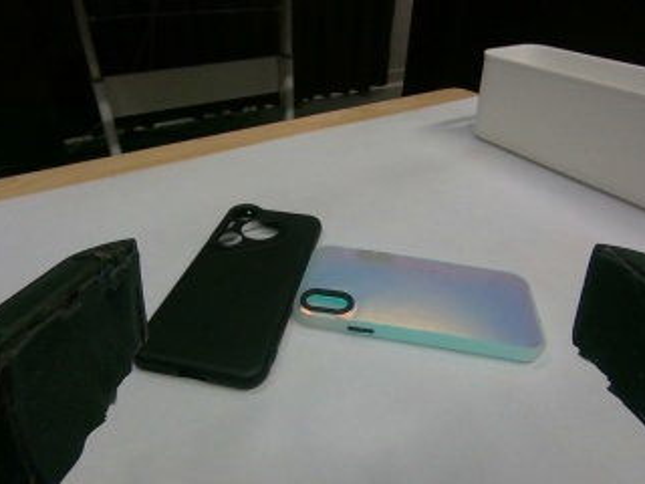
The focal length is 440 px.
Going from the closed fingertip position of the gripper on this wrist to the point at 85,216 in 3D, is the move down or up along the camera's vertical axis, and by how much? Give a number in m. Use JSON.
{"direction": "up", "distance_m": 0.028}

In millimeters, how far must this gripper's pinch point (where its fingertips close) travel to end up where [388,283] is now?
176

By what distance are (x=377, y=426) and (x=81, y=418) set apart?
168 mm

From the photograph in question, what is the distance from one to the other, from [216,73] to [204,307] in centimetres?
167.6

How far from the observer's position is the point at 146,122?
6.847 ft

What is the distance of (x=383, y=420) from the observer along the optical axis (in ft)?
0.70

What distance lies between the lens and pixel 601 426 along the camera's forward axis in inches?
8.48

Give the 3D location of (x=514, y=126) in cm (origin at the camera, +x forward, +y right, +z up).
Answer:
(47.1, 20.6, 12.5)

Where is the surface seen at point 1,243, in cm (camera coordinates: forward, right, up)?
(32.3, -24.1, -0.1)

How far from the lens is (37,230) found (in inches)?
13.28

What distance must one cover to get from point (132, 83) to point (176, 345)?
160.9 centimetres

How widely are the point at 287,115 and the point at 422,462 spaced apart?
1.91m

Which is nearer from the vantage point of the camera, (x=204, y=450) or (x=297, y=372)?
(x=204, y=450)

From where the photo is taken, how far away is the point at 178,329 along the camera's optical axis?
0.25 metres

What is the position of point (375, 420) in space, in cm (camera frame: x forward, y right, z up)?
(21.4, 2.6, -8.7)

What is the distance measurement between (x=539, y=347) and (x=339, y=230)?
16.6cm

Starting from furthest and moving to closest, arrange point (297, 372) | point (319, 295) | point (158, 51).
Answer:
point (158, 51), point (319, 295), point (297, 372)

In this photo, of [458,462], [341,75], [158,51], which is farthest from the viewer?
[341,75]

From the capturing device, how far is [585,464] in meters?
0.20

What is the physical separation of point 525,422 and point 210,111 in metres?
2.25

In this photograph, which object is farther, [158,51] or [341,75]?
[341,75]

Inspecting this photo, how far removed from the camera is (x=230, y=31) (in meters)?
1.86

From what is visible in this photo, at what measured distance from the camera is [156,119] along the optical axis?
2078 millimetres

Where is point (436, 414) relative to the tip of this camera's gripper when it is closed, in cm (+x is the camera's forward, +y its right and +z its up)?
(10.4, 4.8, -7.8)

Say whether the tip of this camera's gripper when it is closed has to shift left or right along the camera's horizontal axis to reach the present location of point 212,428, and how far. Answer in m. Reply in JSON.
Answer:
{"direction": "left", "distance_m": 0.061}

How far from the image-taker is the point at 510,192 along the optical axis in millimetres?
413

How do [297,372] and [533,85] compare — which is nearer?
[297,372]
